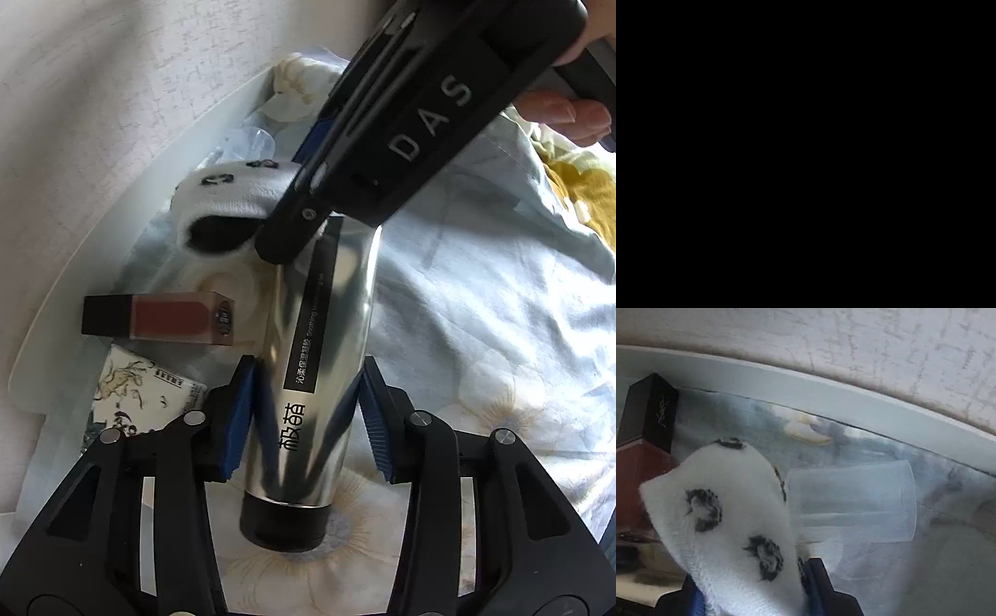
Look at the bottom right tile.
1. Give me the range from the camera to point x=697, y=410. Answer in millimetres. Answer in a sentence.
Point x=697, y=410 sits 152 millimetres from the camera.
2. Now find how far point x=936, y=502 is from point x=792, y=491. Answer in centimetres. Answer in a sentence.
As the crow flies, point x=792, y=491 to point x=936, y=502 is 6.2 centimetres.
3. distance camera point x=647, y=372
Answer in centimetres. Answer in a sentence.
From where the picture was taken, point x=647, y=372 is about 15.3 centimetres away.
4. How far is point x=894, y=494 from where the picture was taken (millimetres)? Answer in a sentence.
The camera sees point x=894, y=494 at a depth of 131 millimetres.
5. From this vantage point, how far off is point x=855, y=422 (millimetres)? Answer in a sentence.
From where the picture was taken, point x=855, y=422 is about 137 millimetres away.
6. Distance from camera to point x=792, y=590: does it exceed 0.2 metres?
No
